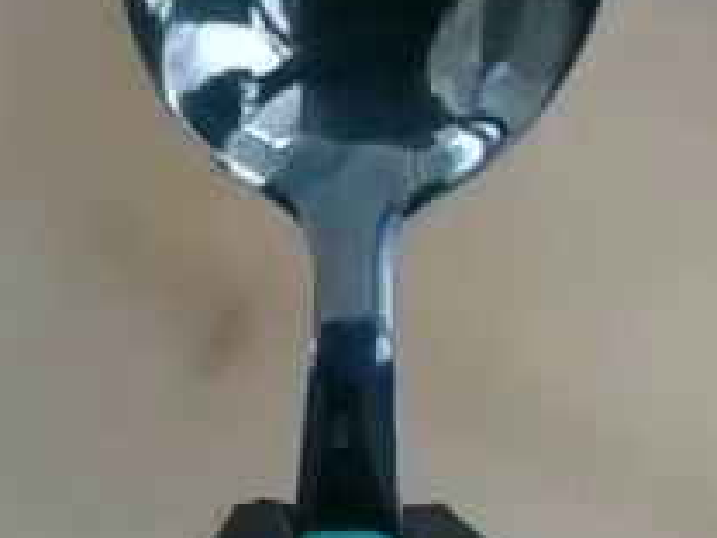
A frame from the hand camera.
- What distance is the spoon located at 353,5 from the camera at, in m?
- The spoon located at 353,5 lies at roughly 0.095m from the camera.
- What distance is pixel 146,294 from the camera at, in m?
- Pixel 146,294 lies at roughly 0.146m from the camera.
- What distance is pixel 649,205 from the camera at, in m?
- Pixel 649,205 lies at roughly 0.160m from the camera.
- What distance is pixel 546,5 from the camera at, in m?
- Pixel 546,5 lies at roughly 0.099m from the camera.
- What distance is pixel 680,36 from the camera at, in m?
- Pixel 680,36 lies at roughly 0.158m from the camera.
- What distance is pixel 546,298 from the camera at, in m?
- Pixel 546,298 lies at roughly 0.159m from the camera.
